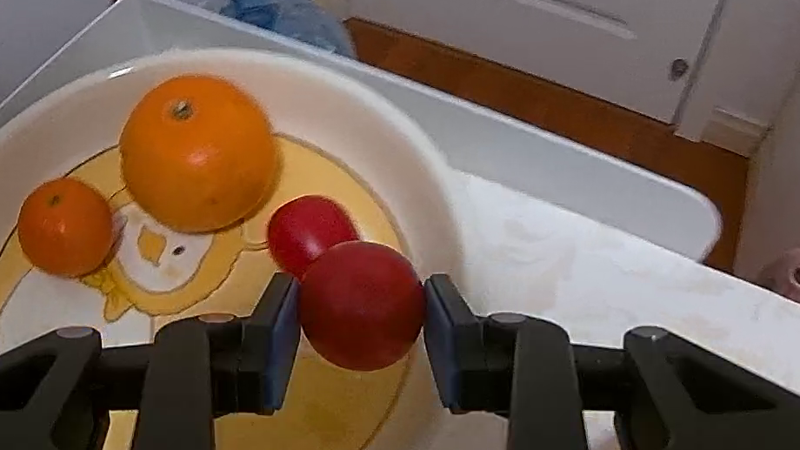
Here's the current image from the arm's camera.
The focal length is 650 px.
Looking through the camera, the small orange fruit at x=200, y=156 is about 21.7 cm away.
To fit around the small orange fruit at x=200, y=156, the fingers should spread 5.7 cm.
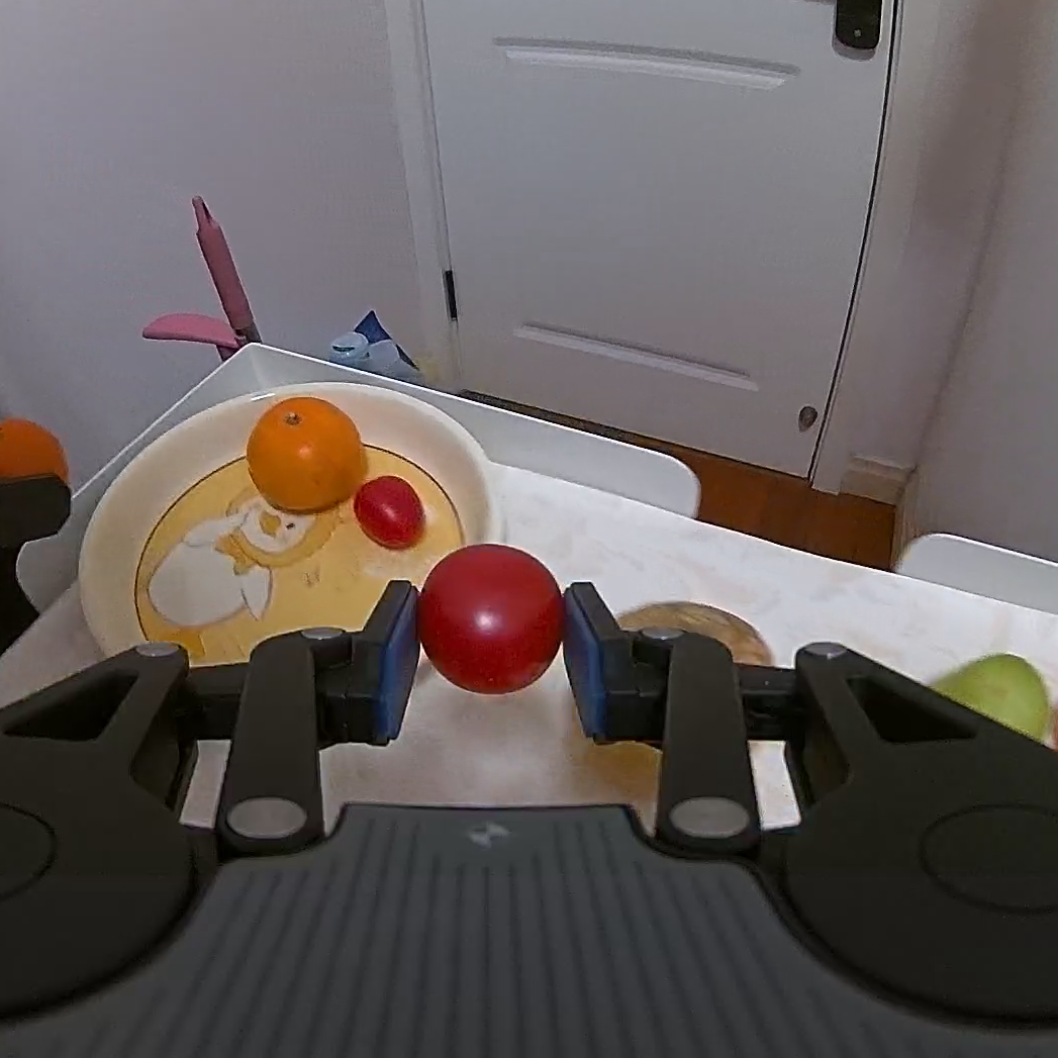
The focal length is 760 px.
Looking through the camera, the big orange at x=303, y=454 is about 35.7 cm away.
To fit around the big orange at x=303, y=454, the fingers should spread 5.9 cm.
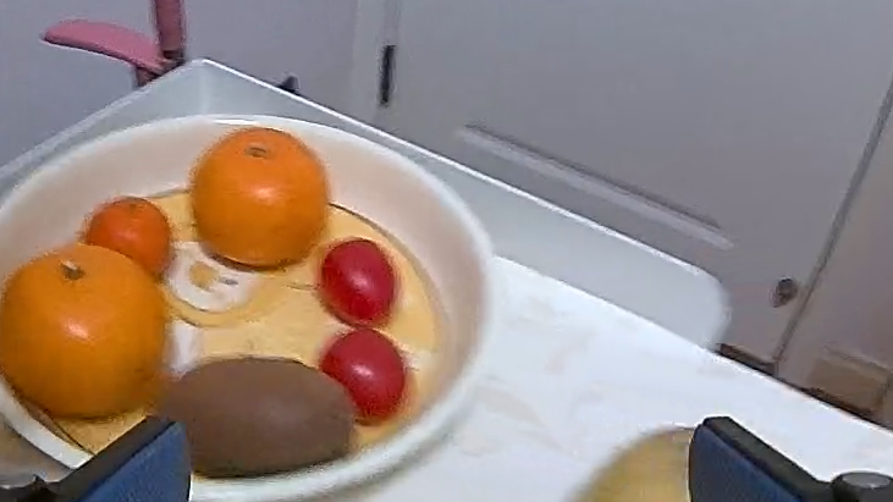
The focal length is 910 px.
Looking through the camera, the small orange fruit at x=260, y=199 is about 35.4 cm away.
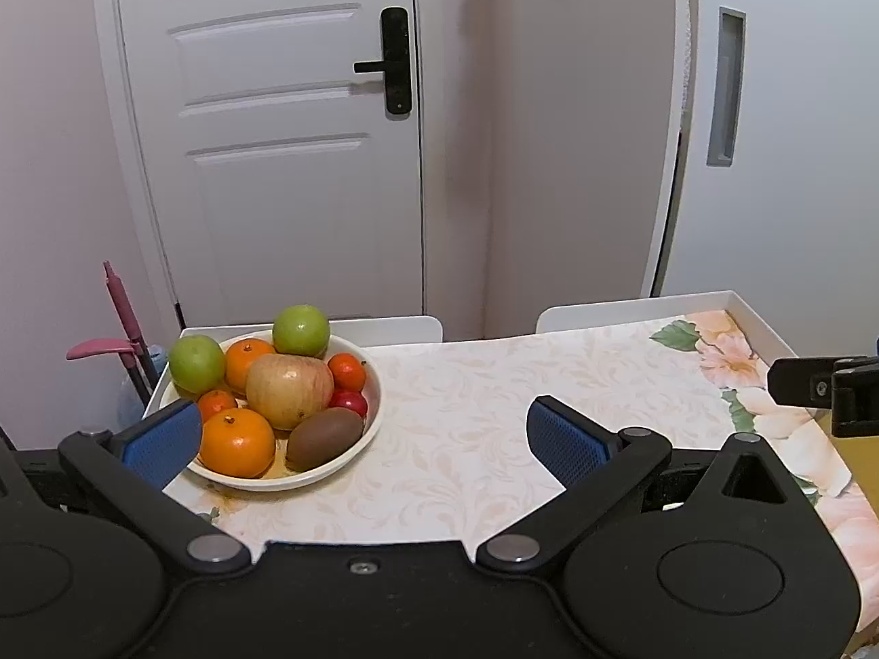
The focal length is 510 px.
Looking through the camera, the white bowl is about 35.1 cm away.
